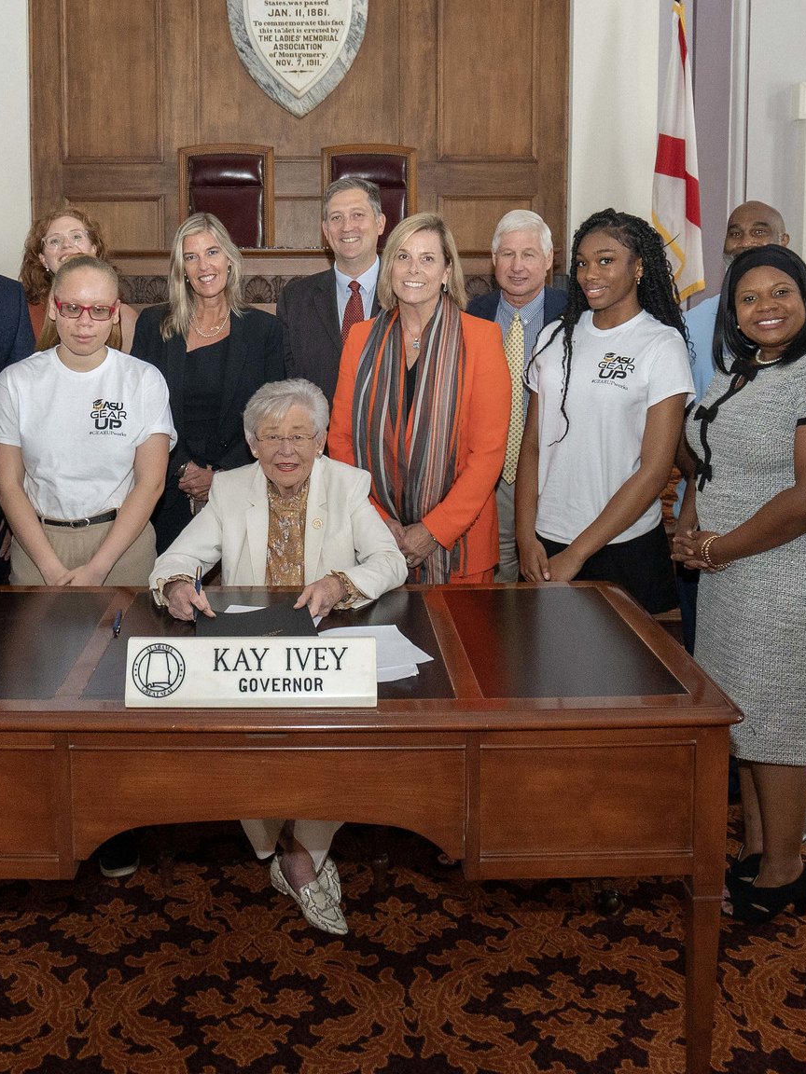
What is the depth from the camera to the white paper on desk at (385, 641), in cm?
224.8
